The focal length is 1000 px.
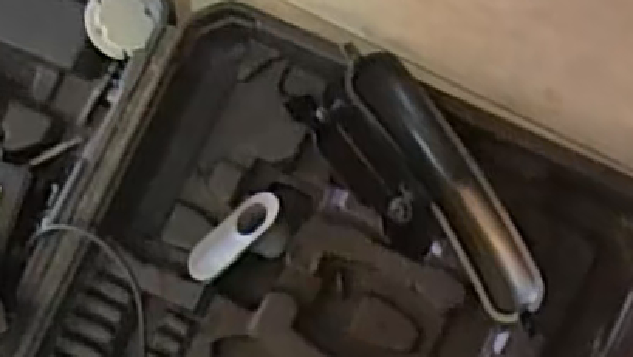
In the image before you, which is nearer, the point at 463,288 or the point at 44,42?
the point at 463,288

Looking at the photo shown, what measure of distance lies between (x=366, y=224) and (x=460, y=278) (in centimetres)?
6.4

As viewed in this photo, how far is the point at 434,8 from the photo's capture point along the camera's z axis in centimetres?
61.9

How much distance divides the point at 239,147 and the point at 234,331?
113 mm

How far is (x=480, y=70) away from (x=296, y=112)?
116mm

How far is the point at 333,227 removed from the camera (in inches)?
23.39

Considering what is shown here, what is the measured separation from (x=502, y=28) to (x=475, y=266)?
0.481 ft

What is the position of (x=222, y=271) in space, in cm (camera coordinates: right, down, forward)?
(-5.6, 5.5, 58.8)

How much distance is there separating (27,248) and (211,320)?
0.391ft

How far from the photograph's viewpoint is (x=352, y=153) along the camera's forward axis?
0.589m

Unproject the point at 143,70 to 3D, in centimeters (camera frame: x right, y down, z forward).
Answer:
(-10.5, -6.5, 60.4)

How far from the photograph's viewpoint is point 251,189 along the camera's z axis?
61.7 cm

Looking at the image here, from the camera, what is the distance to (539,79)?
0.612 metres

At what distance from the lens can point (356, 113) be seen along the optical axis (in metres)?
0.584

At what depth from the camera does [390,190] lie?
1.920ft

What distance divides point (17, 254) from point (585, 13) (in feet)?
1.226

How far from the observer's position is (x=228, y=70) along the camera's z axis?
2.038 feet

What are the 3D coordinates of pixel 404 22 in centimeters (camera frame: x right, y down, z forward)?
(5.5, -9.8, 62.3)

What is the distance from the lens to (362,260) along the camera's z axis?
23.30 inches
